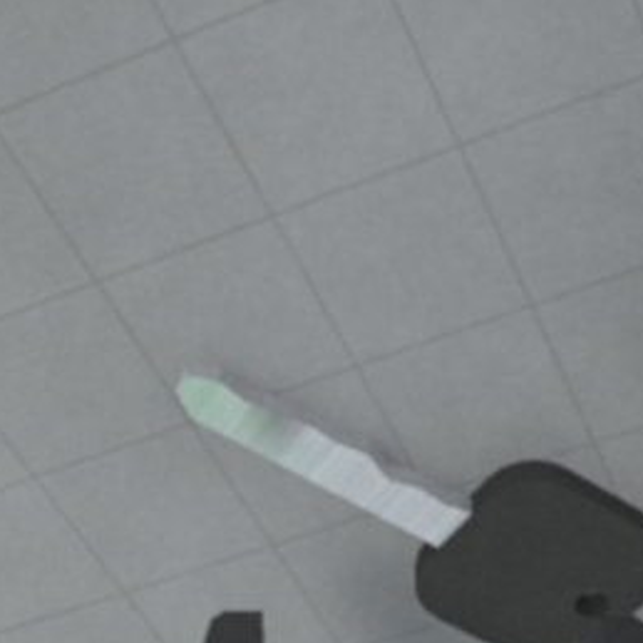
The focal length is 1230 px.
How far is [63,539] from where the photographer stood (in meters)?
0.14

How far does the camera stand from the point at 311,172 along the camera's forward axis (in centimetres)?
11.2

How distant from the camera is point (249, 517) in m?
0.14

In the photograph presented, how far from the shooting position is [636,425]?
0.13m

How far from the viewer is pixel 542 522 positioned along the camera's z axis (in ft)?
0.43

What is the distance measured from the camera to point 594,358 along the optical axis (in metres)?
0.12

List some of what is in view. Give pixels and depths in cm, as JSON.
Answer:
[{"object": "key", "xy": [477, 547], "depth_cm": 13.3}]
